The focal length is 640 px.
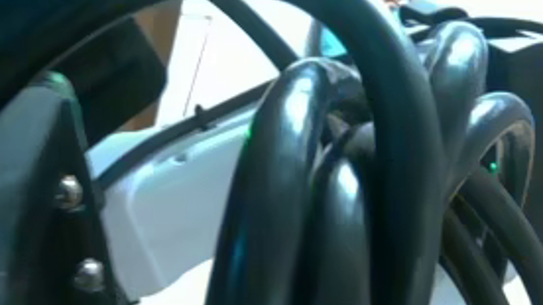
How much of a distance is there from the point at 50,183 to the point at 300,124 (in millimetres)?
70

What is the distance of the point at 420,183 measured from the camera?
75 mm

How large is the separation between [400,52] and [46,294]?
0.093 metres

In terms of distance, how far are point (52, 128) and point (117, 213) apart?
113mm

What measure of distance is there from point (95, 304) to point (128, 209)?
0.097m

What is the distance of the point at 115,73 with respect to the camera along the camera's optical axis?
233 millimetres

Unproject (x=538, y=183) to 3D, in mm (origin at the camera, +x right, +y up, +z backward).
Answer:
(123, -15, -291)

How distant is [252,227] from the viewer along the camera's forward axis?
6.7cm

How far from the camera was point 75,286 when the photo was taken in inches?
5.64

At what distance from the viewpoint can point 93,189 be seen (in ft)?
0.477

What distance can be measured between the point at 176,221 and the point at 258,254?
0.616 ft

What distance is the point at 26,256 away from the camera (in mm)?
111

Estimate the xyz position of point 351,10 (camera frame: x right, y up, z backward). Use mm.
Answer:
(11, 19, -88)

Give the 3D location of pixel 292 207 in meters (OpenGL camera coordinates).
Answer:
(0.002, -0.006, -0.068)

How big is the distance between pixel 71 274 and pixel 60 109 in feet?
0.123

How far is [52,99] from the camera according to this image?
13.6 centimetres

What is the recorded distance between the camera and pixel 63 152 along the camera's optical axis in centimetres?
13.4

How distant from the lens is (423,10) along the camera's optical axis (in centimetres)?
37.7
